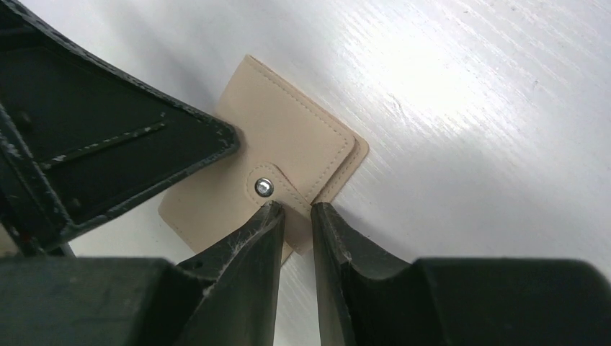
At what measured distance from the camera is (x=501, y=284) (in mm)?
33

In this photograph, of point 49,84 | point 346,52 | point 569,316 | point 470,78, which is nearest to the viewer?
point 569,316

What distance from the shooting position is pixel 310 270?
0.162 metres

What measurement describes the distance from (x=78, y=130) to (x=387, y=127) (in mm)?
123

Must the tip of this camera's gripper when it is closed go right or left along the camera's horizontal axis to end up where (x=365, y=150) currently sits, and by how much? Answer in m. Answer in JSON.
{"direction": "right", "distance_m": 0.032}

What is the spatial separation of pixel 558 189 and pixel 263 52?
0.148m

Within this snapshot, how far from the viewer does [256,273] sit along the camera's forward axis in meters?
0.077

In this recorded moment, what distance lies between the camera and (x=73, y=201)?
0.099 m

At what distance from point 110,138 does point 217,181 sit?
0.219ft

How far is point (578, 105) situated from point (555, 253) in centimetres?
5.7

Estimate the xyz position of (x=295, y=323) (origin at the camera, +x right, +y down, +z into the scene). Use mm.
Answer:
(-4, 82, 167)

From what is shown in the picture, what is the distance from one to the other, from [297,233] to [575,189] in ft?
0.385

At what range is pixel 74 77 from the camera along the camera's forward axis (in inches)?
4.34

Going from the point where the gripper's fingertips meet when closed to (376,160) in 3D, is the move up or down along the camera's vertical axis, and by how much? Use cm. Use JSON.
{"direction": "up", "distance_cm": 2.4}

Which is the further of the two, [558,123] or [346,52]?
[346,52]

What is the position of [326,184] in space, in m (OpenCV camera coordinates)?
(0.011, 0.006, 0.152)

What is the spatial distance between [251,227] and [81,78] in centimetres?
8.2

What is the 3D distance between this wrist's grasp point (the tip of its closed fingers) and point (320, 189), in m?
0.015

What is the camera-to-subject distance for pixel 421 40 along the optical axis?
5.38 inches

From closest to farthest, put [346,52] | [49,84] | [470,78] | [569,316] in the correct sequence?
[569,316]
[49,84]
[470,78]
[346,52]

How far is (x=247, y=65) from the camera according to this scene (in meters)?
0.166

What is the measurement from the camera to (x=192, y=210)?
0.186m

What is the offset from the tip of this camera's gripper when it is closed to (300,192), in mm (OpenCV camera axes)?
(1, -8, 7)

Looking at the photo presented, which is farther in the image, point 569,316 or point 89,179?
point 89,179

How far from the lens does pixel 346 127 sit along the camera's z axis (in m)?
0.148

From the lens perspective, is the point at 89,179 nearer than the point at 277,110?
Yes

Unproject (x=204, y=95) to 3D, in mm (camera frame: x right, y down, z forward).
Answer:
(-59, -45, 185)
